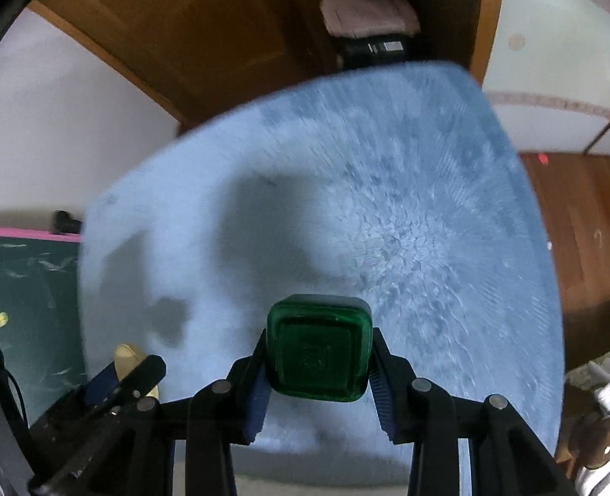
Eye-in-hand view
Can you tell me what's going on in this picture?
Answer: A black gripper holds a square green object over a pale blue, textured surface, with wooden furniture and a reddish-brown floor around it.
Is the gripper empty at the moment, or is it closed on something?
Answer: It is closed around something, with a finger on either side.
The point at (352,110) and the point at (314,465): which of them is farther from the lens?
Answer: point at (352,110)
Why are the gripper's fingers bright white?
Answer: They aren't white; they're black.
The point at (318,346) and the point at (192,472): distance? Use centimetres. Just the number.
Answer: 5.8
How far does the point at (318,346) lie from the point of view of this shot? Use centimetres. Just the number.
Answer: 8.6
which one is more distant the point at (328,234) or the point at (192,472)
Answer: point at (328,234)
